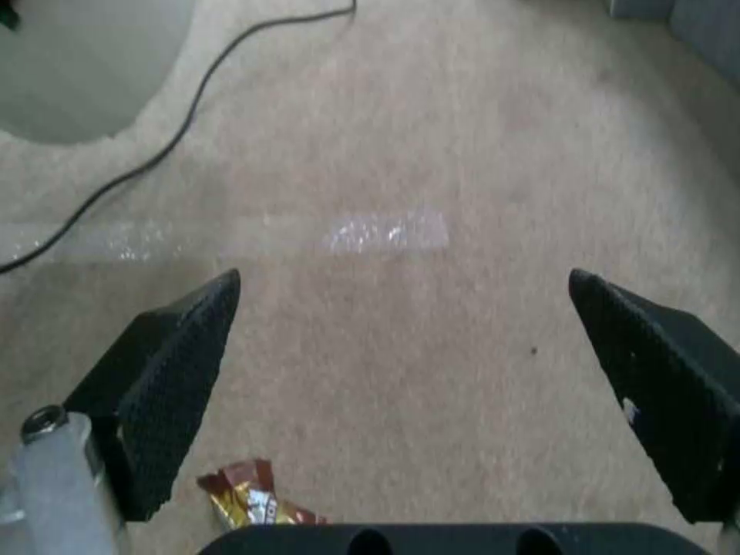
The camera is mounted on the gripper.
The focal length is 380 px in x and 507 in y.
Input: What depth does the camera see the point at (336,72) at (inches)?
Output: The point at (336,72) lies at roughly 24.7 inches from the camera.
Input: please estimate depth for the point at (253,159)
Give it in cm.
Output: Along the camera's viewing axis, the point at (253,159) is 51.5 centimeters out.
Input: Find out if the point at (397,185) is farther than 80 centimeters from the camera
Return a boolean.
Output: false
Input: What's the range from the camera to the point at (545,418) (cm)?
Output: The range from the camera to the point at (545,418) is 31.6 centimeters.
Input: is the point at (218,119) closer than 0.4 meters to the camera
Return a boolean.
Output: false
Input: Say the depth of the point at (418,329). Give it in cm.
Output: In this image, the depth of the point at (418,329) is roughly 36.1 centimeters.
